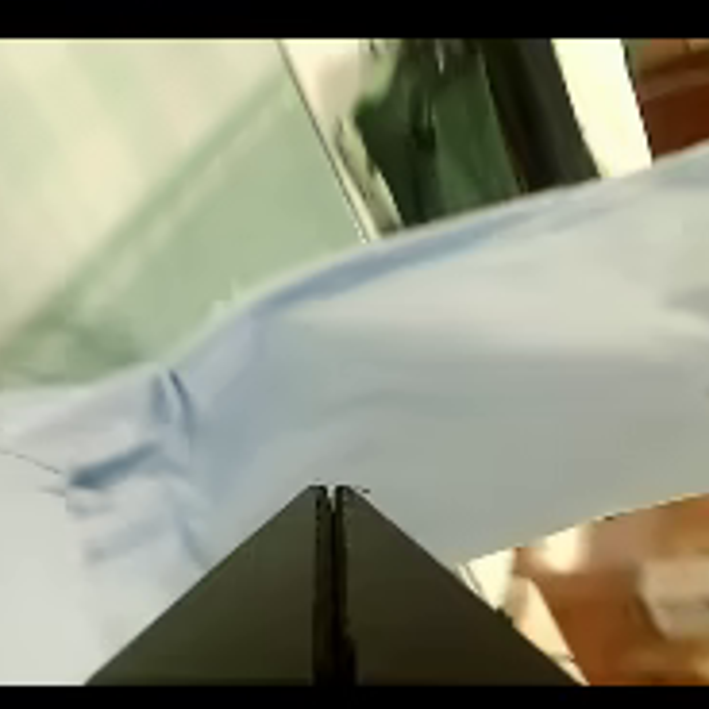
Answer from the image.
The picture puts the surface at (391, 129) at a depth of 69.2 centimeters.
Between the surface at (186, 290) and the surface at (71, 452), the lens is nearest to the surface at (71, 452).
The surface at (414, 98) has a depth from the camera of 70.8 centimeters.
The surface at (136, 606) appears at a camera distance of 45.4 centimeters.
